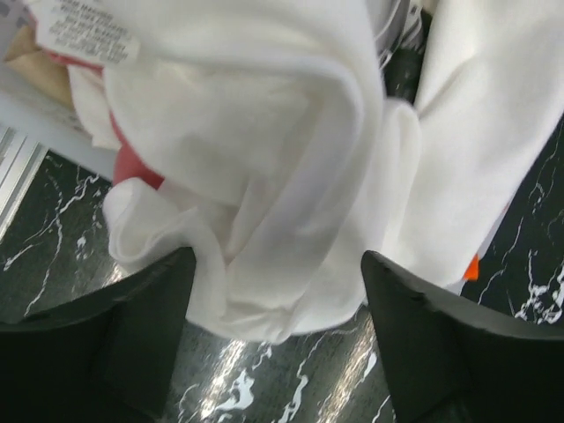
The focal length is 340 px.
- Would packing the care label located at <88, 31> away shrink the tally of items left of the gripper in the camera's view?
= yes
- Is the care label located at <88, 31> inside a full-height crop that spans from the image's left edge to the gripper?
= yes
